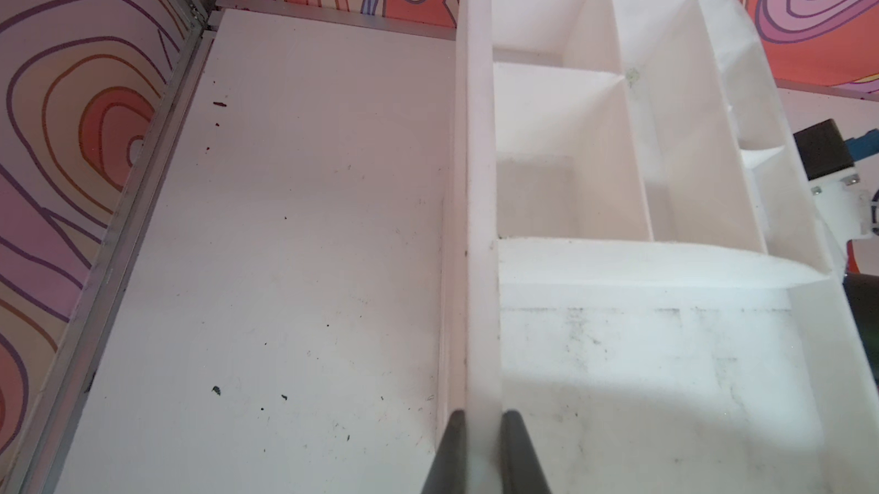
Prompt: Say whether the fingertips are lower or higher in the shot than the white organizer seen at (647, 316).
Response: lower

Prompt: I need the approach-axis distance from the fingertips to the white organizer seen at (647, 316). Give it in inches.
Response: 3

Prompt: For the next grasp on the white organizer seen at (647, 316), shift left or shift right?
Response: right

